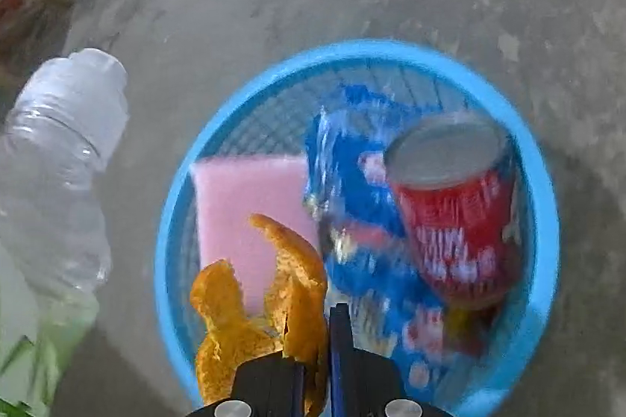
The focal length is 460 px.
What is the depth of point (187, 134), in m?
0.622
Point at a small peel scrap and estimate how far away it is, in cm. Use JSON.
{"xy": [292, 327], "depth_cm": 9.9}
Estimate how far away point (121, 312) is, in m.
0.603
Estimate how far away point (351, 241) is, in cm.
26.1
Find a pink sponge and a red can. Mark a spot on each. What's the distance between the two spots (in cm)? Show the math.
Pink sponge: pixel (242, 186), depth ≈ 29.2 cm
Red can: pixel (450, 169), depth ≈ 19.7 cm
Offset in the image plane ≈ 10.7 cm
Depth offset = 29.2 − 19.7 = 9.5 cm
Distance = √(offset in the image plane² + depth offset²) = √(10.7² + 9.5²) = 14.3 cm
